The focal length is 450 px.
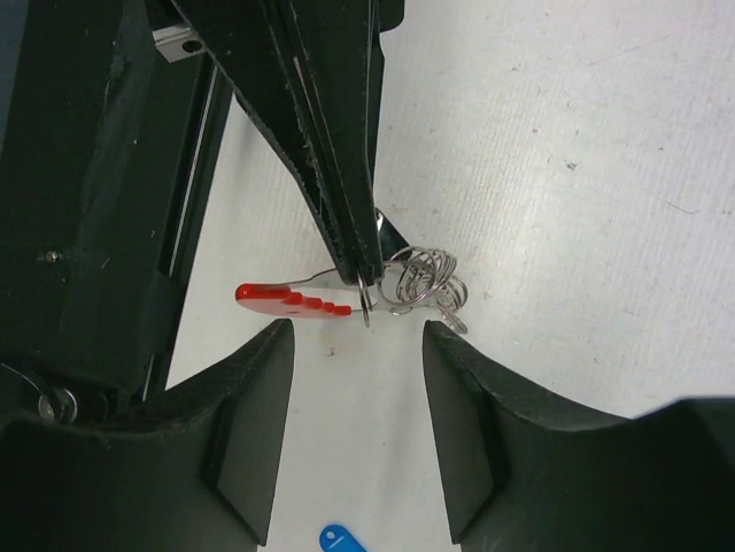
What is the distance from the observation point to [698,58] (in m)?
0.26

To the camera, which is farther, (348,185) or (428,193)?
(428,193)

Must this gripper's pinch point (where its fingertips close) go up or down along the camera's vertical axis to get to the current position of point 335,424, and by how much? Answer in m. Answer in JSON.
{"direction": "down", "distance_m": 0.081}

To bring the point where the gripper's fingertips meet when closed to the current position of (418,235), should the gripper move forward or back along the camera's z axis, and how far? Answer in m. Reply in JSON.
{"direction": "forward", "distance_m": 0.139}

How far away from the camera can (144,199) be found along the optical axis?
1.015ft

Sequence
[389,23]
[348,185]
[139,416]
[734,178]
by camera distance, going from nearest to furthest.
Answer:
[139,416] < [348,185] < [389,23] < [734,178]

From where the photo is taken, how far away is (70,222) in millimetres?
315

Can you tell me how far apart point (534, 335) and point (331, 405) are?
0.14 m

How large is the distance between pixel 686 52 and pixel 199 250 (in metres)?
0.33

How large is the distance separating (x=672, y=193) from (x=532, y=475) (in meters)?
0.28

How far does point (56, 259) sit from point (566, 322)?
348 mm

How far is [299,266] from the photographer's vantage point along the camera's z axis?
29.8 cm

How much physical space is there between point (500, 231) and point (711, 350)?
0.476 ft

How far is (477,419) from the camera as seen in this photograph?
7.9cm

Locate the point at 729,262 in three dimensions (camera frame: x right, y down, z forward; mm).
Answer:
(217, -7, 267)

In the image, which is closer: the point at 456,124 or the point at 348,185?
the point at 348,185

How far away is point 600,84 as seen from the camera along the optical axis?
27.0cm

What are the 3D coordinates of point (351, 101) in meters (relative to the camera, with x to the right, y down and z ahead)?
(-0.003, -0.039, 0.103)

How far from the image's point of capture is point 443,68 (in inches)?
11.08

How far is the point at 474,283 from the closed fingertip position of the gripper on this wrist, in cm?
15.4

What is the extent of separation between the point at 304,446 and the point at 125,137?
0.24 m

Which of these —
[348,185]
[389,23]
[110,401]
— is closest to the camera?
[348,185]

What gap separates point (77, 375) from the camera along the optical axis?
1.042 ft

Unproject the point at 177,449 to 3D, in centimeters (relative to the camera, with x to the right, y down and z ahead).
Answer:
(-2.4, 2.2, 5.8)

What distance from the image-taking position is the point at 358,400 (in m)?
0.30

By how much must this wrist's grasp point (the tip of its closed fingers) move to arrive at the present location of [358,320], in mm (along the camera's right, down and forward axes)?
(-1, 11, 146)
